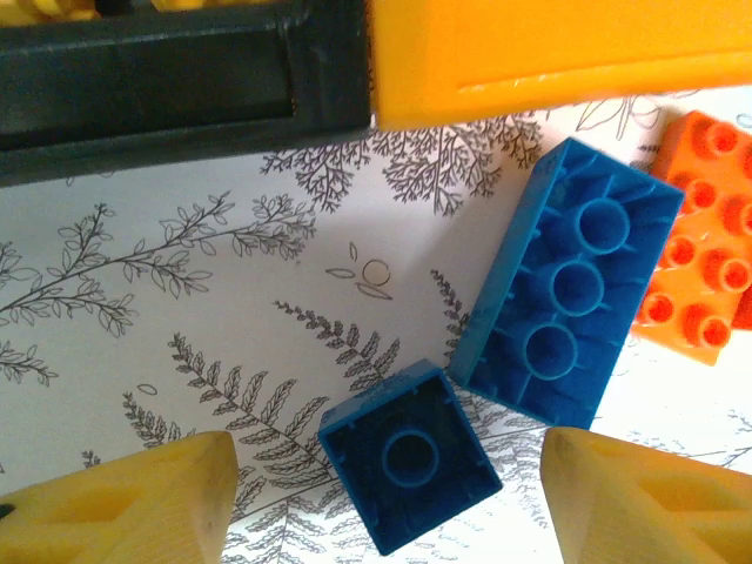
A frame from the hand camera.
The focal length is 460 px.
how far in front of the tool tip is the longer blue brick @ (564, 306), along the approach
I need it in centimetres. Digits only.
2.6
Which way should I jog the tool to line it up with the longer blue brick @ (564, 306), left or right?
right
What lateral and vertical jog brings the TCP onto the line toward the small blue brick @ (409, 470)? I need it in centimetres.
right: 0.5 / down: 1.4
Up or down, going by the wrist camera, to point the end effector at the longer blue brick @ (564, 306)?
up
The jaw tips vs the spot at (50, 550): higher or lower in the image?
higher
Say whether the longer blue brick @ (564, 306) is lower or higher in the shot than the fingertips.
higher
